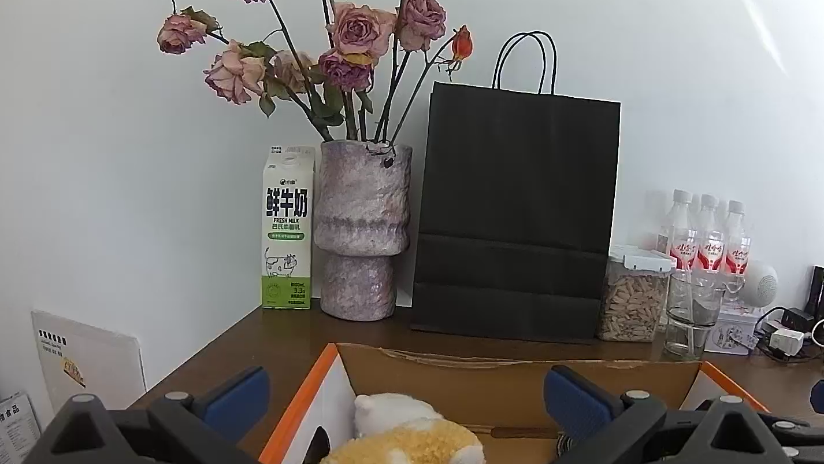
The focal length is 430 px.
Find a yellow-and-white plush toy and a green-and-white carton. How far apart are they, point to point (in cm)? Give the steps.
Yellow-and-white plush toy: pixel (405, 454), depth ≈ 21.7 cm
Green-and-white carton: pixel (289, 228), depth ≈ 58.1 cm
Offset across the image ≈ 22.1 cm
Depth offset = 58.1 - 21.7 = 36.4 cm
Total distance = sqrt(offset across the image^2 + depth offset^2) = sqrt(22.1^2 + 36.4^2) = 42.6 cm
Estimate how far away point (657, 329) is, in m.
0.552
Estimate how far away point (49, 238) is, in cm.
74.9
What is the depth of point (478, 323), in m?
0.556
